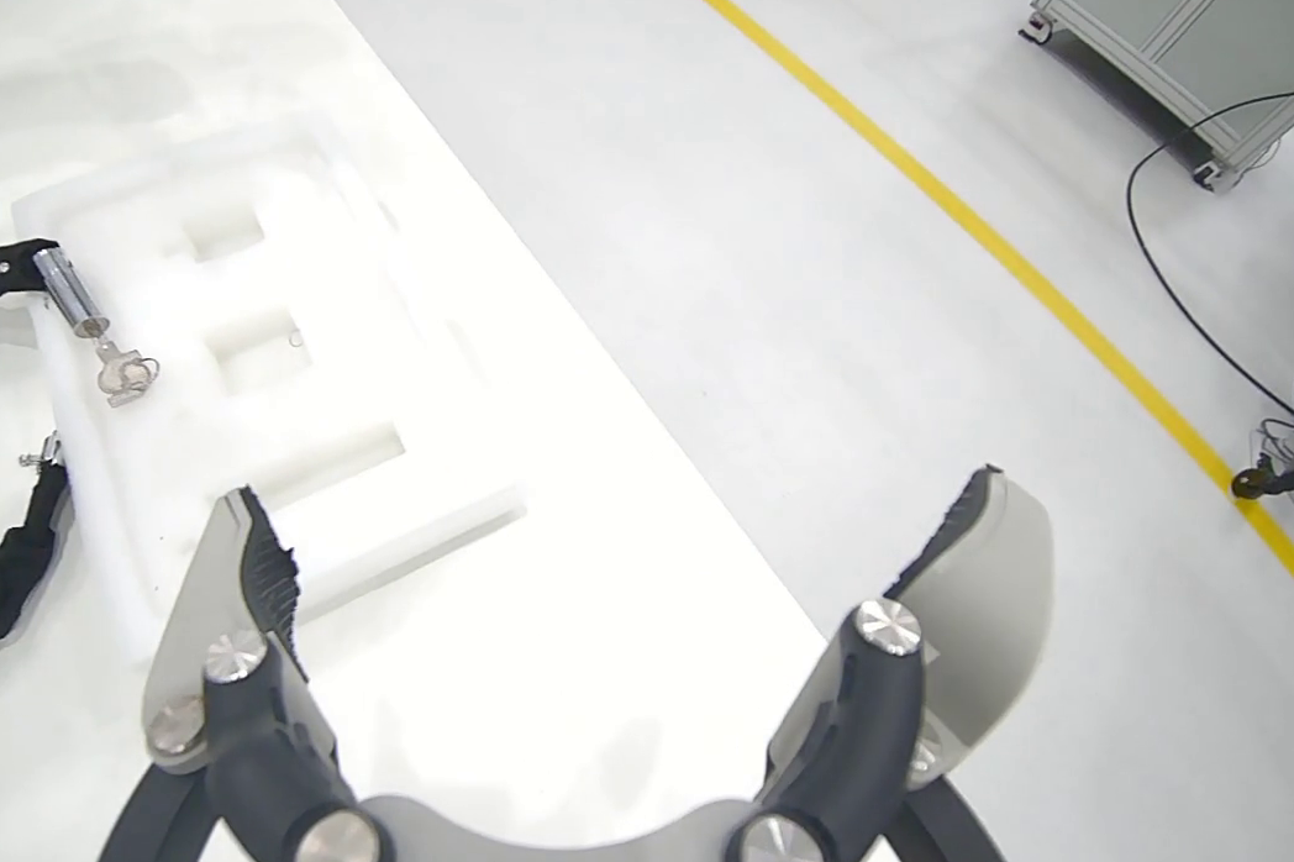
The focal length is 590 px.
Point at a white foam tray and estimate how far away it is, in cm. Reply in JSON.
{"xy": [245, 258], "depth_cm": 35.2}
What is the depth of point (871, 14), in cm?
196.2
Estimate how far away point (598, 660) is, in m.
0.318
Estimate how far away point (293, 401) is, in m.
0.323
